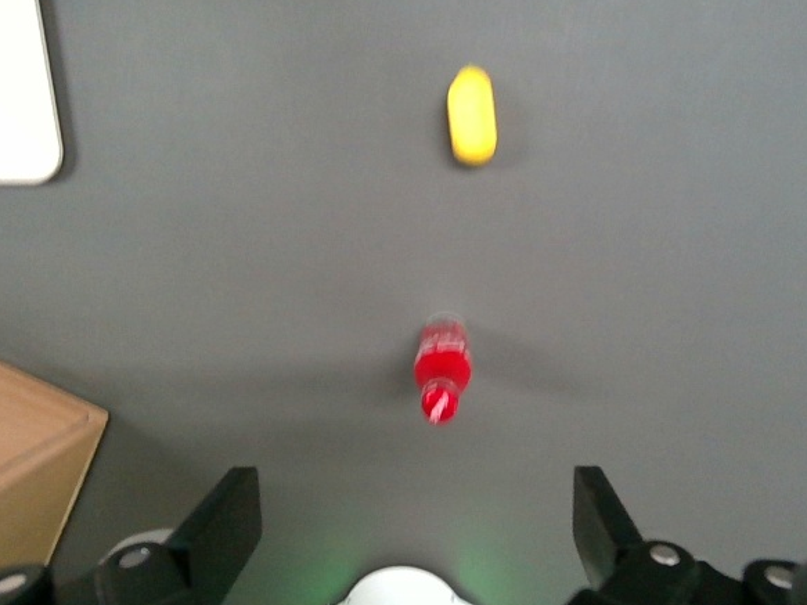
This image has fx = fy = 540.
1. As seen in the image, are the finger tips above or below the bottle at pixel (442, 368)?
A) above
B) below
B
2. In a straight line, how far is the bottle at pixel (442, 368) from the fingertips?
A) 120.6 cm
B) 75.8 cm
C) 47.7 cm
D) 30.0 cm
D
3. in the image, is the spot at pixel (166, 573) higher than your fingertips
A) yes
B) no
B
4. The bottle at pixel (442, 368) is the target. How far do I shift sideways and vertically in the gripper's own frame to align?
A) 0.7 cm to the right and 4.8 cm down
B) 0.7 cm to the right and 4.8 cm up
A
